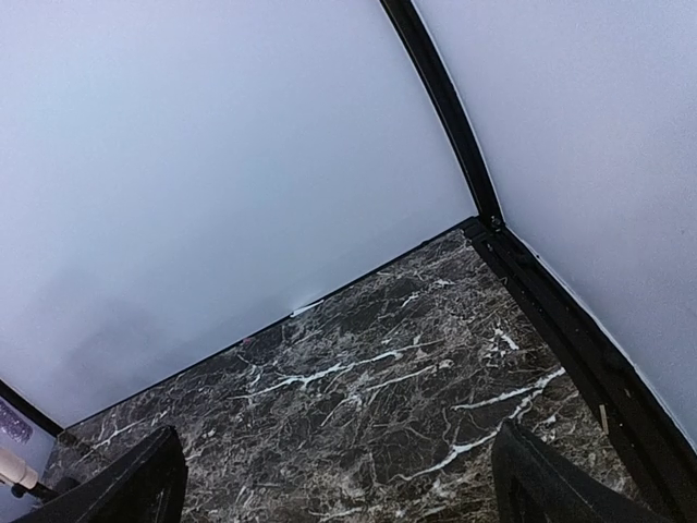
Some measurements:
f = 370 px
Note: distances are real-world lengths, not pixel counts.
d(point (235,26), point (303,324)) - 0.440 m
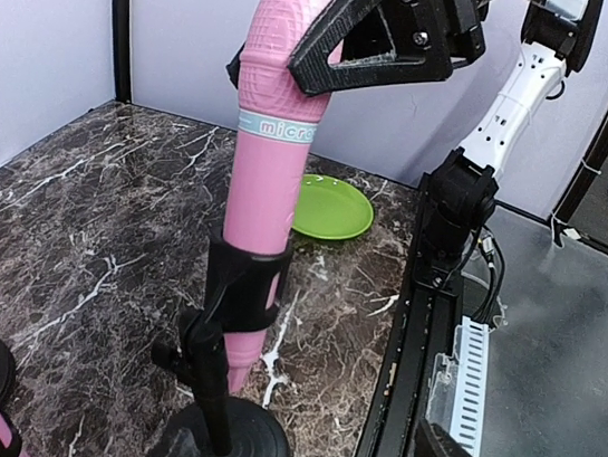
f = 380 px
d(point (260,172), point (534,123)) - 0.627 m
